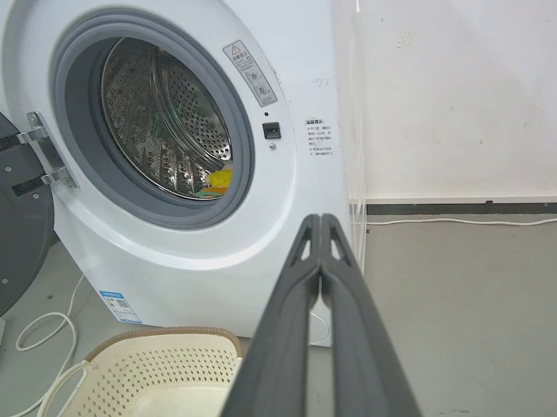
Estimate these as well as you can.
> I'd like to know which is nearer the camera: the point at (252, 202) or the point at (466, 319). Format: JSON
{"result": "point at (252, 202)"}
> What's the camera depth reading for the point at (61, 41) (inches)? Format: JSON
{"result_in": 16.7}
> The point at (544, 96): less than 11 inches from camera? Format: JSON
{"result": false}
